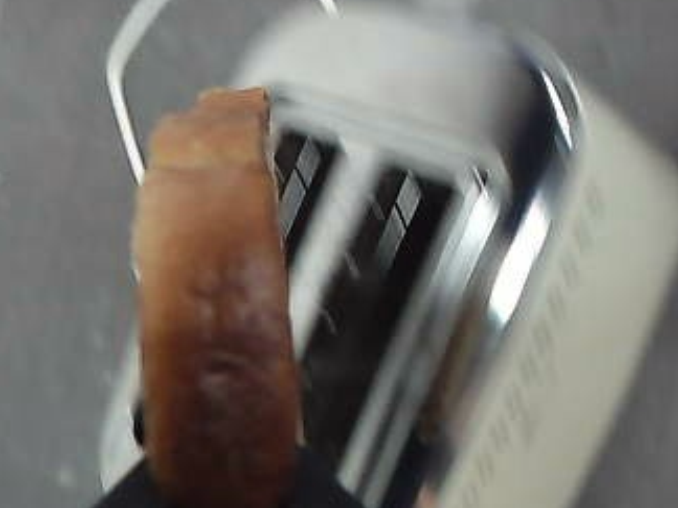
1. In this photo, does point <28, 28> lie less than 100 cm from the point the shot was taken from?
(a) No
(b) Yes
(b) Yes
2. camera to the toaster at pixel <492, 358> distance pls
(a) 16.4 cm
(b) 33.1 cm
(b) 33.1 cm
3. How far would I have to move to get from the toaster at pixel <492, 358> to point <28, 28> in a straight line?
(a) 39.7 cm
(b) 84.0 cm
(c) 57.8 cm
(c) 57.8 cm
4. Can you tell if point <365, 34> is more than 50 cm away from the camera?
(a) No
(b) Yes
(a) No
